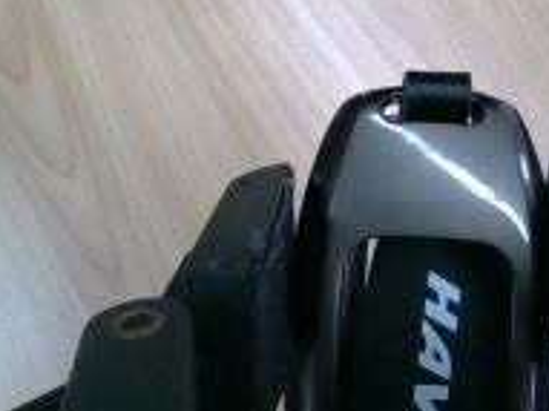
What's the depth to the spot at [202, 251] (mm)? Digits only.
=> 77
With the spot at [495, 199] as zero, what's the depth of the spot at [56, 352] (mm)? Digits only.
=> 137
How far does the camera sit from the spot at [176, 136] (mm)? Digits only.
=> 225
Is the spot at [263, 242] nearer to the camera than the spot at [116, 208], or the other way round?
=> spot at [263, 242]
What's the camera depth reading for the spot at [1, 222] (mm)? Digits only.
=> 228
